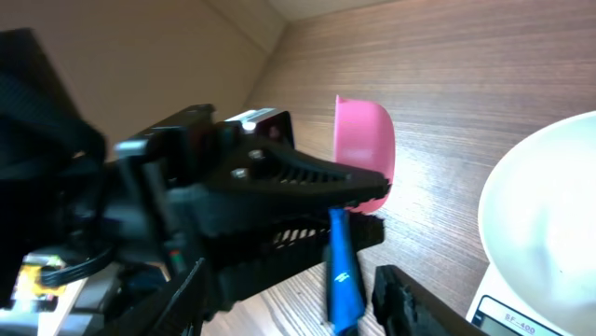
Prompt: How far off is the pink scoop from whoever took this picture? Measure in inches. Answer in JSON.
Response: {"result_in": 6.0}

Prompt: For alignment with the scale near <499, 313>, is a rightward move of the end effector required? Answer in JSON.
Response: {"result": true}

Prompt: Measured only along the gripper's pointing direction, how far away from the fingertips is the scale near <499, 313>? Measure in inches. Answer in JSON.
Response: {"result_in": 5.1}

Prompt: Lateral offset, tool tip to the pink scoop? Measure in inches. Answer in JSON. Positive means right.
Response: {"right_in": 1.4}

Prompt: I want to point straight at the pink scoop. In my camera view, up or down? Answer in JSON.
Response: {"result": "up"}

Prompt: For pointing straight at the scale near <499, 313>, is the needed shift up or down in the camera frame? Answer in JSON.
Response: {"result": "down"}

